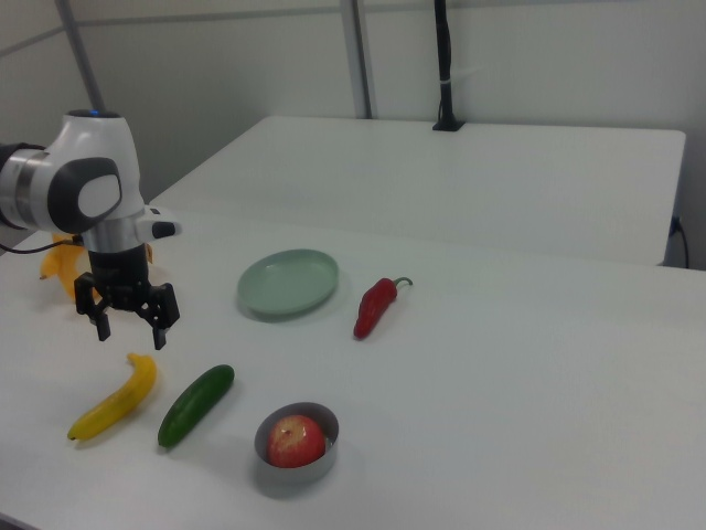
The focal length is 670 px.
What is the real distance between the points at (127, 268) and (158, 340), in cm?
12.6
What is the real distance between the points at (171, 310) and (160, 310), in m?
0.023
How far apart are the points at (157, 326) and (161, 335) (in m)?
0.019
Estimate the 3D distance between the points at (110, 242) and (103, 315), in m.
0.165
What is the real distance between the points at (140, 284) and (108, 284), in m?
0.043
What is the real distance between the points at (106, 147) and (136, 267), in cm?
17.9
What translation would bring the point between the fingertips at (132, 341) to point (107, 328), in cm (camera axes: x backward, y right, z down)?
-0.8, -4.1, -1.9
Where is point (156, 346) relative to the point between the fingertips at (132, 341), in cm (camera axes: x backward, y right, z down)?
2.3, 4.2, 0.4
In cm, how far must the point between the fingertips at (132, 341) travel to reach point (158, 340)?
5.2
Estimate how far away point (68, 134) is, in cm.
80.8
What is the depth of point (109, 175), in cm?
81.2
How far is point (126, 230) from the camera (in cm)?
88.9
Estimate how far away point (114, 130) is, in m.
0.835
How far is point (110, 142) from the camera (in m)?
0.833
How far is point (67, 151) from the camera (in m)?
0.789
